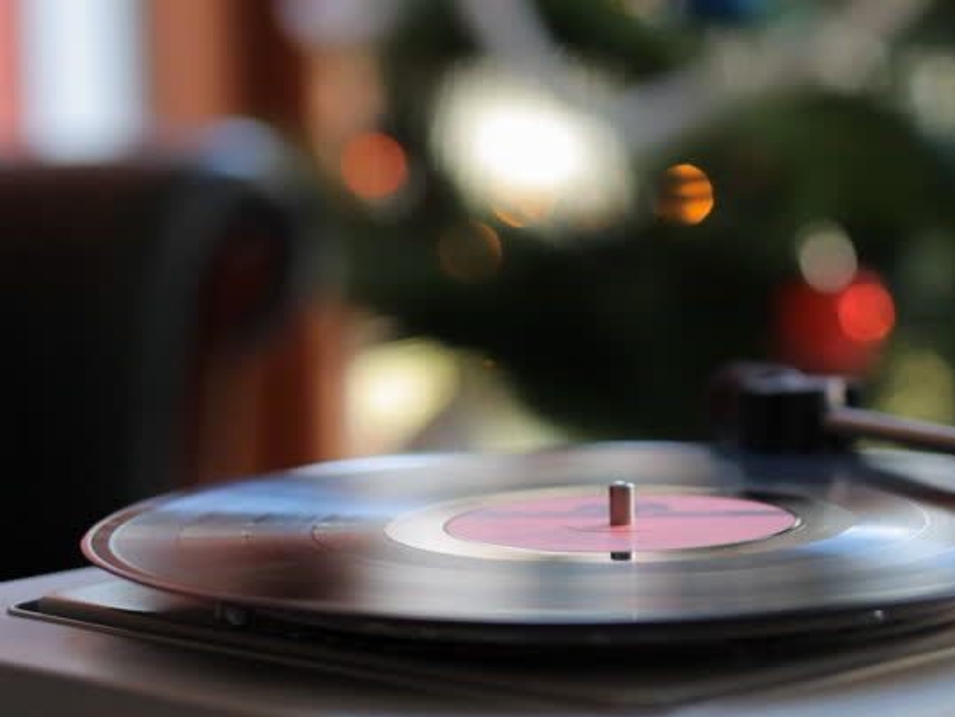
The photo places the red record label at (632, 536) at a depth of 0.718 m.
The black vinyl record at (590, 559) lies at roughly 0.686 m from the camera.
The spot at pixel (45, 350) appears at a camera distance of 1.071 m.
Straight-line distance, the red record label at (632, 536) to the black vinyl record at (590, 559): 0.034 m.
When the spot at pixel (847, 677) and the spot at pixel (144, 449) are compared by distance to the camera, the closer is the spot at pixel (847, 677).
